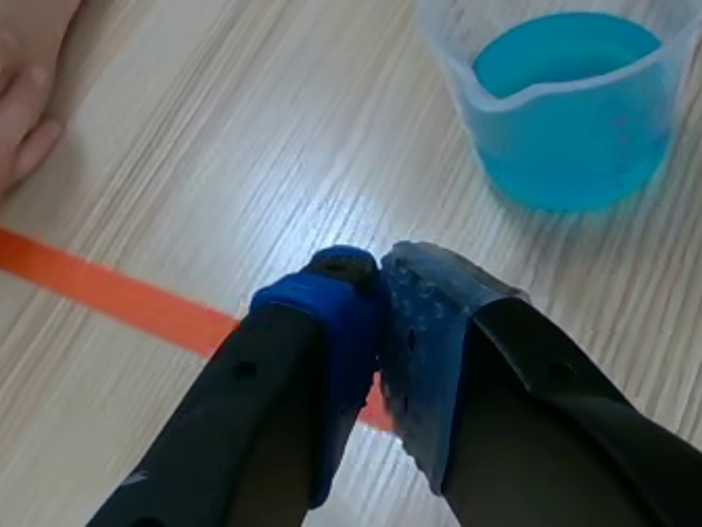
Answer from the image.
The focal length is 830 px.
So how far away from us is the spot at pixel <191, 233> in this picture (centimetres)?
36.1 cm
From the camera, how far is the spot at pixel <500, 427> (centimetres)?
9.1 cm
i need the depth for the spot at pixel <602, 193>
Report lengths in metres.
0.304 m
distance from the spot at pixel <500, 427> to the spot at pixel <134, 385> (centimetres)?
26.2 cm
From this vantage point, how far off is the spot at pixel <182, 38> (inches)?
16.8 in
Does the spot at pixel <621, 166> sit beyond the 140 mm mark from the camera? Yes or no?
yes
